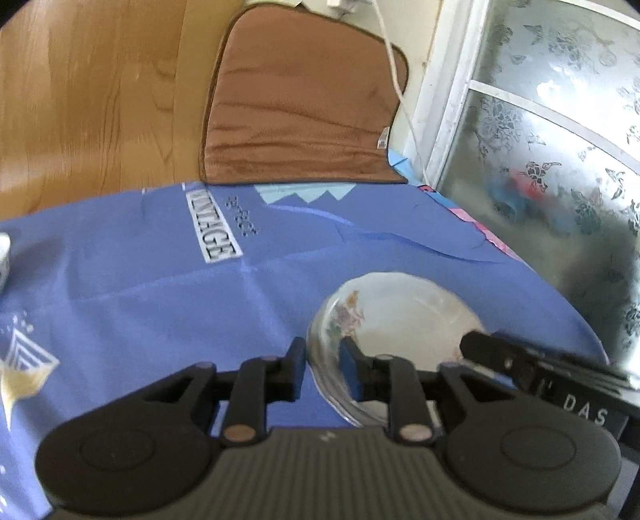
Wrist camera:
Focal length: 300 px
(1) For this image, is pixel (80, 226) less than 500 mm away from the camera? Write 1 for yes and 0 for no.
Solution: 1
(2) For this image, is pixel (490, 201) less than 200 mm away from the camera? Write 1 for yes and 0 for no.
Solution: 0
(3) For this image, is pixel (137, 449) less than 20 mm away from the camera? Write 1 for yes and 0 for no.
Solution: 0
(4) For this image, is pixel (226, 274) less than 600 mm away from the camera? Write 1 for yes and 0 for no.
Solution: 1
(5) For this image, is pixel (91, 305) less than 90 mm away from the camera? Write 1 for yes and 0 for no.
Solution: 0
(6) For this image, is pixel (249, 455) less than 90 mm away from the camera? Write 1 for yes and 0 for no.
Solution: 1
